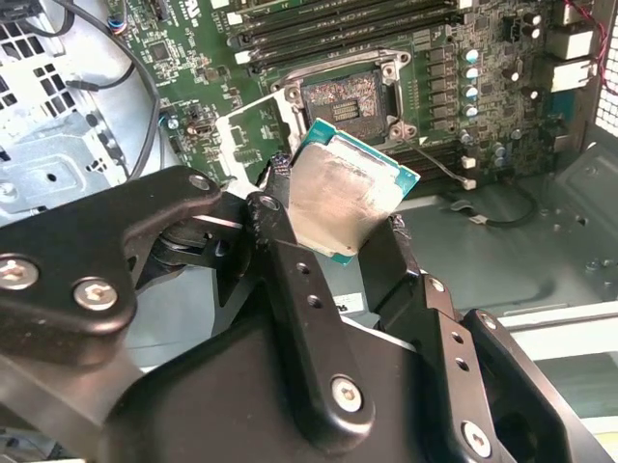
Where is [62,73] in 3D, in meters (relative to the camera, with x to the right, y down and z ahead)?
(-0.186, -0.119, 0.287)

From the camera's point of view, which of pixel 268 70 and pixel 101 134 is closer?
pixel 268 70

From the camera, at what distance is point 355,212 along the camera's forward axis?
14.8cm

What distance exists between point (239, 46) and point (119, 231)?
21.8 centimetres

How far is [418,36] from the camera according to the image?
0.261 m

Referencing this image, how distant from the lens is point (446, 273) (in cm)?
26.6

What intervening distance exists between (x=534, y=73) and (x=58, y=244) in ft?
1.028

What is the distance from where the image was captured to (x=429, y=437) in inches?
2.69

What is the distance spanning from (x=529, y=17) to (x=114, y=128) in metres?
0.318

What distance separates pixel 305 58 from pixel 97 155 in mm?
153

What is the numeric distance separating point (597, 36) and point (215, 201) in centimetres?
26.6

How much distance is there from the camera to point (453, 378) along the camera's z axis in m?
0.078

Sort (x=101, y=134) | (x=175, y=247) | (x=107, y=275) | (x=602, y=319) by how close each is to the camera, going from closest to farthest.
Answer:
(x=107, y=275), (x=175, y=247), (x=602, y=319), (x=101, y=134)

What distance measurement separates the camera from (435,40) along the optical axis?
26.3 cm

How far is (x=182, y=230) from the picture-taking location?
10.0 cm

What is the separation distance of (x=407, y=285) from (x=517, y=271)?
6.61 inches

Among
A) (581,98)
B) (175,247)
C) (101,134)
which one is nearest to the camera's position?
(175,247)

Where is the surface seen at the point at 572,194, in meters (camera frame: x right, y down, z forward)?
(0.179, -0.024, 0.256)

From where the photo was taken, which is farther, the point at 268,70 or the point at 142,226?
the point at 268,70

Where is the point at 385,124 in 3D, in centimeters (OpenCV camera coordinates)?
(6.1, -8.1, 29.5)

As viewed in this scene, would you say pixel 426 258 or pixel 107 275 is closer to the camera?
pixel 107 275

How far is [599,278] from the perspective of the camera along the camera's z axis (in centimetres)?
22.2

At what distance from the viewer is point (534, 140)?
304mm
